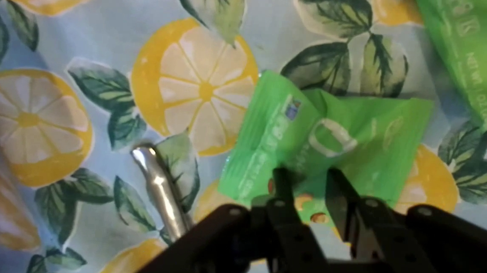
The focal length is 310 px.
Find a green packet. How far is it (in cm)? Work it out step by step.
Pixel: (311, 132)
Opposite edges: (239, 134), (411, 166)
Span in pixels = sqrt((411 - 239)^2 + (166 - 134)^2) = 175 px
Actual span: about 8.8 cm
Distance from the camera = focal length * actual span / span in pixels = 310 * 8.8 / 175 = 15.6 cm
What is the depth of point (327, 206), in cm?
16.8
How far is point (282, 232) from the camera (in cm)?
10.0
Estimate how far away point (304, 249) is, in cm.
9.2
